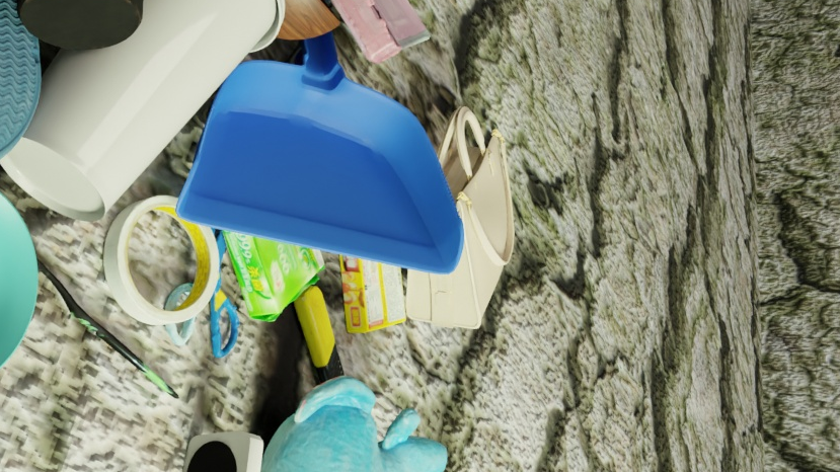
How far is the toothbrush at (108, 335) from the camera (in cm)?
63.6
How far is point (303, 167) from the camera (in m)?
0.77
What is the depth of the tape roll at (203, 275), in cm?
68.5
